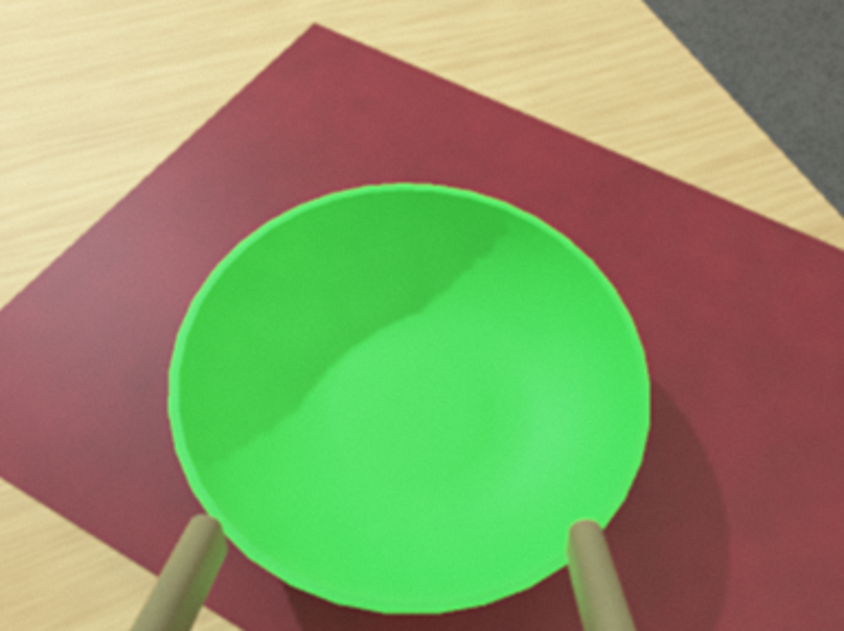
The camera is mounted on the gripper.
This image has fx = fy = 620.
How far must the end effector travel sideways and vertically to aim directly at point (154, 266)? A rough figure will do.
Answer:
12 centimetres to the left; 1 centimetre up
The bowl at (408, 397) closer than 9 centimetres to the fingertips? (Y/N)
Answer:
N
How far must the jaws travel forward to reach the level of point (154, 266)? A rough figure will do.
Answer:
17 centimetres
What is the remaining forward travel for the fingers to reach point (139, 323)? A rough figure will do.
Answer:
15 centimetres
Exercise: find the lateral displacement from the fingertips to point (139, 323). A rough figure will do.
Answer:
12 centimetres to the left
